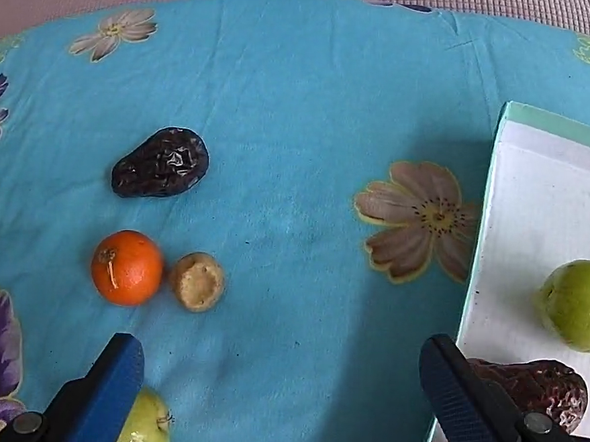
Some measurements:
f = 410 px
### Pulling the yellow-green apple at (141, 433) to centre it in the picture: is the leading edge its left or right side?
right

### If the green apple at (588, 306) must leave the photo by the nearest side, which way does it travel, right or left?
right

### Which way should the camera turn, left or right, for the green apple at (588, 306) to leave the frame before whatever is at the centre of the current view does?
left

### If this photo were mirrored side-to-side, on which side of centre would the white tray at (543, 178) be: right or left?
left

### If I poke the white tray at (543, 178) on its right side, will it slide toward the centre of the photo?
yes

